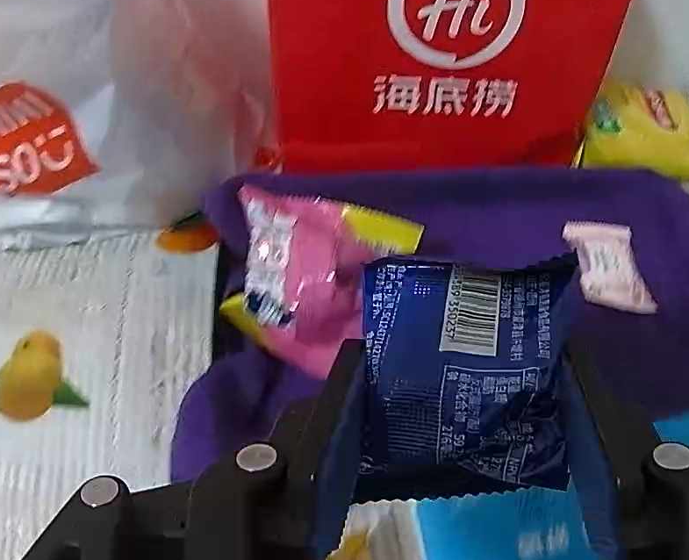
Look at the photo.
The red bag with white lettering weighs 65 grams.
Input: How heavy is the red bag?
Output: The red bag weighs 65 grams.
Input: Depth of the purple cloth at <473, 213> from the viewer (inches)?
Output: approx. 14.8 inches
Input: Answer this for the image: the small pink sachet at <609, 267> closer to the camera than pixel <614, 162>? Yes or no?
Output: yes
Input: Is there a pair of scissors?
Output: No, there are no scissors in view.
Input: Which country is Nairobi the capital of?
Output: Kenya
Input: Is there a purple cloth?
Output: Yes, there is.
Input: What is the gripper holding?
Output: The gripper is holding a dark blue packet with a barcode.
